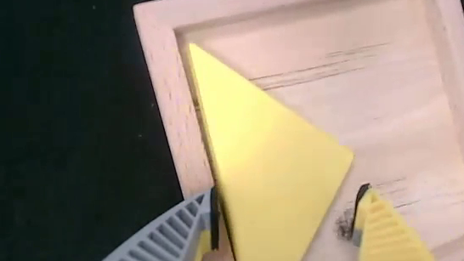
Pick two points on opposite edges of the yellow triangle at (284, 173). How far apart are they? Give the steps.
True size ~ 4.9 cm
Endpoints: (219, 190), (352, 156)
Size in pixels = sqrt((352 - 219)**2 + (190 - 156)**2) = 137 px
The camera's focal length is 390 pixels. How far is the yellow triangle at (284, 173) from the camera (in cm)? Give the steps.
Distance from the camera = focal length * true size / size in pixels = 390 * 4.9 / 137 = 13.9 cm
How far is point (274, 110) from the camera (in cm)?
13.3
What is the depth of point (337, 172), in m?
0.14
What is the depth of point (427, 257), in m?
0.10
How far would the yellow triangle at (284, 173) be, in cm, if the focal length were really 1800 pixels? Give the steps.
Distance from the camera = focal length * true size / size in pixels = 1800 * 4.9 / 137 = 64.4 cm
